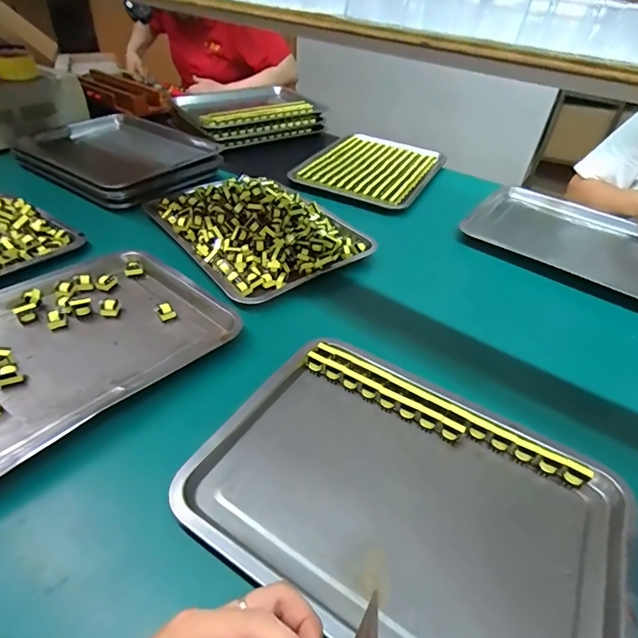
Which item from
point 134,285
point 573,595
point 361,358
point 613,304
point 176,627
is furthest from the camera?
point 613,304

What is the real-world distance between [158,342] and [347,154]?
2.399ft

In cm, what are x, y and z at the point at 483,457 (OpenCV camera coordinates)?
(17.9, 15.1, 45.0)

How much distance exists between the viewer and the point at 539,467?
1.408 ft

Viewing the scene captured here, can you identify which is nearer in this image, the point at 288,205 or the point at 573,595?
the point at 573,595

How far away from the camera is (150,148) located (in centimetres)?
119.3

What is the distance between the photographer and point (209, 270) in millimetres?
654

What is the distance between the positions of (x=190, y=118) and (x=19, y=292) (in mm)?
880

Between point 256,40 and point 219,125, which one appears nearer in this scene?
point 219,125

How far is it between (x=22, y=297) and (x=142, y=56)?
1.342m

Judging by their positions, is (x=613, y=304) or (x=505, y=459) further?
(x=613, y=304)

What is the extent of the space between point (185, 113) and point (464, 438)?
3.886ft

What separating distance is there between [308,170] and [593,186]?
25.49 inches

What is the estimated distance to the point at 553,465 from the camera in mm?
423

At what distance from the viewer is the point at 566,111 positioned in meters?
2.217

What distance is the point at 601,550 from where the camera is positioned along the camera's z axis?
0.370 m

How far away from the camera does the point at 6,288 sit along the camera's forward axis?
0.546 metres

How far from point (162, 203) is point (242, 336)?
0.411 meters

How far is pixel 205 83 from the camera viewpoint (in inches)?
53.53

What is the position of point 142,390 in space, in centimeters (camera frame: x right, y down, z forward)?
(-18.6, 7.5, 43.8)

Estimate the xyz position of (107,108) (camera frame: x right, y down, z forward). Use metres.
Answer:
(-0.572, -0.568, 1.117)

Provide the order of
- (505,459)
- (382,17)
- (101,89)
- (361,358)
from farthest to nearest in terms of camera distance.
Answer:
1. (101,89)
2. (361,358)
3. (505,459)
4. (382,17)

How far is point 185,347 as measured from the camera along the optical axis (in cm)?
51.7
